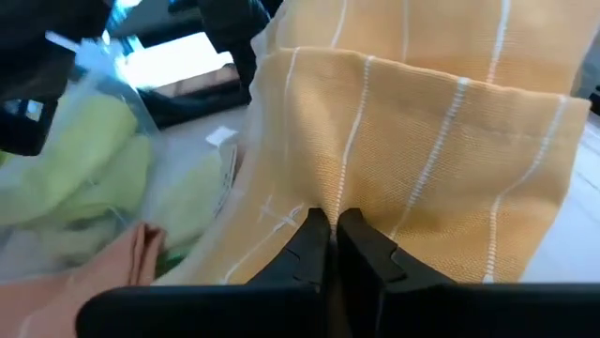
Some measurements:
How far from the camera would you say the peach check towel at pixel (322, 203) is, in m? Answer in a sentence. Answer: The depth of the peach check towel at pixel (322, 203) is 0.104 metres.
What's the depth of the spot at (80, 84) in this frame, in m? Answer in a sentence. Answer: Judging by eye, the spot at (80, 84) is 0.299 metres from the camera.
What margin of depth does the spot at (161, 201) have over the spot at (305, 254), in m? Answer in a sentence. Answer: Compared with the spot at (305, 254), the spot at (161, 201) is farther from the lens by 0.239 metres.
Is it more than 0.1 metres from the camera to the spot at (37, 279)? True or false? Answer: True
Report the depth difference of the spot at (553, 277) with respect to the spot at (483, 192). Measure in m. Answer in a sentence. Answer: The distance from the camera to the spot at (553, 277) minus the distance to the spot at (483, 192) comes out to 0.118 metres.
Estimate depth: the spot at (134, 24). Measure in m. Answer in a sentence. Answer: The photo places the spot at (134, 24) at a depth of 0.747 metres.
